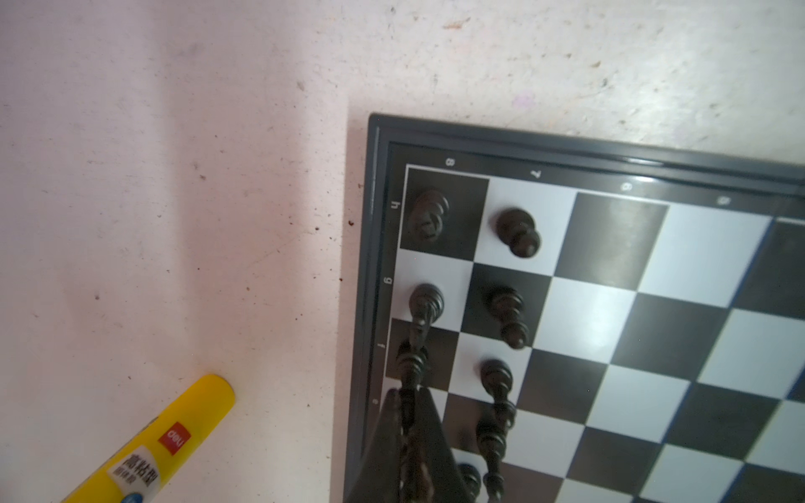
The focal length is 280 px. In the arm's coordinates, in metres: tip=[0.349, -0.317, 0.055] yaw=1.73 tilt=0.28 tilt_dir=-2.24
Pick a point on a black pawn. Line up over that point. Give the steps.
Black pawn: pixel (510, 221)
Spot straight below the gripper: (410, 379)
Error right in the picture: about 0.033 m
Error up in the picture: about 0.058 m
Picture right, in the arm's axes = (cos(yaw), sin(yaw)) = (cos(1.73), sin(1.73)) = (-0.159, 0.987)
Picture up, in the arm's axes = (-sin(yaw), cos(yaw)) = (-0.987, -0.159)
Move = error right * picture right + error up * picture up = 0.033 * (-0.159, 0.987) + 0.058 * (-0.987, -0.159) = (-0.062, 0.023) m
Target = tip + move = (0.349, -0.317) + (-0.062, 0.023) = (0.287, -0.294) m
Length of the move = sqrt((-0.062)^2 + 0.023^2) = 0.066 m
Already lined up (within 0.02 m)? 0.066 >= 0.02, so no
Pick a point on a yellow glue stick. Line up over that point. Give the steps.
Yellow glue stick: pixel (130, 479)
Spot straight below the gripper: (410, 379)
Error right in the picture: about -0.112 m
Error up in the picture: about -0.042 m
Picture right, in the arm's axes = (cos(yaw), sin(yaw)) = (cos(1.73), sin(1.73)) = (-0.159, 0.987)
Picture up, in the arm's axes = (-sin(yaw), cos(yaw)) = (-0.987, -0.159)
Move = error right * picture right + error up * picture up = -0.112 * (-0.159, 0.987) + (-0.042) * (-0.987, -0.159) = (0.059, -0.104) m
Target = tip + move = (0.349, -0.317) + (0.059, -0.104) = (0.408, -0.421) m
Length of the move = sqrt(0.059^2 + (-0.104)^2) = 0.120 m
Already lined up (within 0.02 m)? 0.120 >= 0.02, so no
